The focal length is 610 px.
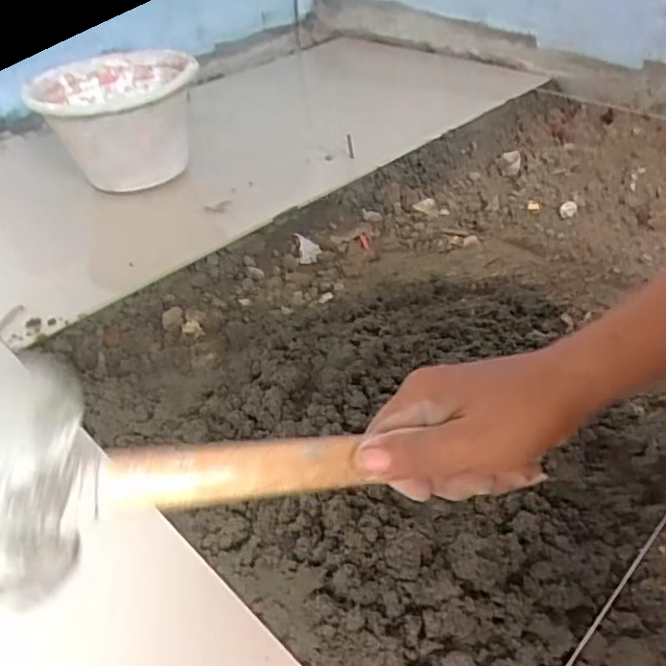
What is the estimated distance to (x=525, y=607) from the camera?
419 mm

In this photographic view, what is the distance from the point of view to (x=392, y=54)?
133.0cm

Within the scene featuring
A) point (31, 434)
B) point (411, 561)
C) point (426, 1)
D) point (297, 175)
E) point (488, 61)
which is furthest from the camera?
point (488, 61)

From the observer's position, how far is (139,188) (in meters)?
0.894

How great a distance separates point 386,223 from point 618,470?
488mm

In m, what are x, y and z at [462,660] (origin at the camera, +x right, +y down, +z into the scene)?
(0.084, 0.213, 0.396)

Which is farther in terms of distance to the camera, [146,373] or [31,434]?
[146,373]

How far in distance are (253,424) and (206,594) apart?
15.6 centimetres

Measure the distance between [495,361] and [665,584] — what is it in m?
0.274

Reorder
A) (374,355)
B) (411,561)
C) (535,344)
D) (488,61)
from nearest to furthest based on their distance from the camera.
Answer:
(411,561) → (374,355) → (535,344) → (488,61)

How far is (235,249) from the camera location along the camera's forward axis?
0.816 m

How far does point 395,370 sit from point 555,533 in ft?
0.667

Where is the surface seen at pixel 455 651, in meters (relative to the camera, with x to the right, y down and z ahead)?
(0.082, 0.213, 0.407)

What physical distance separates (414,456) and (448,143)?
32.15 inches

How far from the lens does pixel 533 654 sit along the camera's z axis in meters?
0.401

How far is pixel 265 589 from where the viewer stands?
43.4 cm

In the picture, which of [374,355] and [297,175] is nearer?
[374,355]

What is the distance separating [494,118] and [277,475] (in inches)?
38.38

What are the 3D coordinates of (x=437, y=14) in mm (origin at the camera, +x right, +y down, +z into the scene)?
(202, -617, 1180)

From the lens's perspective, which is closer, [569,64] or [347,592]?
[347,592]

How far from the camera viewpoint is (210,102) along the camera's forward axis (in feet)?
4.196

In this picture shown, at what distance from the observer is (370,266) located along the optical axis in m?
0.813

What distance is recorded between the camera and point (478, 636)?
0.412 meters
